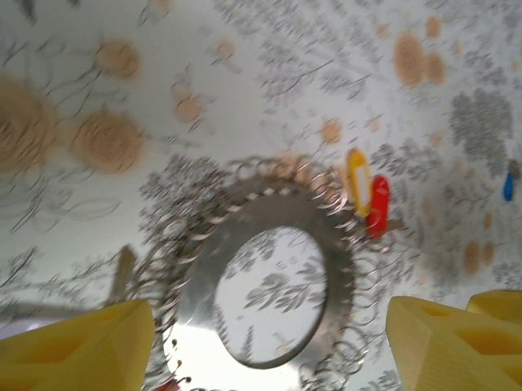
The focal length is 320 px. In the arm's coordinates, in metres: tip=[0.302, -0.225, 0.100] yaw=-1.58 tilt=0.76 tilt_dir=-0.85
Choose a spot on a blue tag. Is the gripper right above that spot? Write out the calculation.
Blue tag: pixel (508, 186)
Going straight down, the gripper lands at: (174, 267)
Gap right in the image: about 0.419 m
Gap up in the image: about 0.049 m
Image right, in the arm's axes = (cos(yaw), sin(yaw)) = (cos(-1.58), sin(-1.58)) = (-0.009, -1.000)
Image up, in the arm's axes = (-sin(yaw), cos(yaw)) = (1.000, -0.009)
Move = gap right * image right + gap up * image up = 0.419 * (-0.009, -1.000) + 0.049 * (1.000, -0.009) = (0.045, -0.419) m
Target = tip + move = (0.302, -0.225) + (0.045, -0.419) = (0.347, -0.644) m
Distance to move = sqrt(0.045^2 + (-0.419)^2) = 0.421 m
Lined up (within 0.02 m)? 0.421 >= 0.02, so no
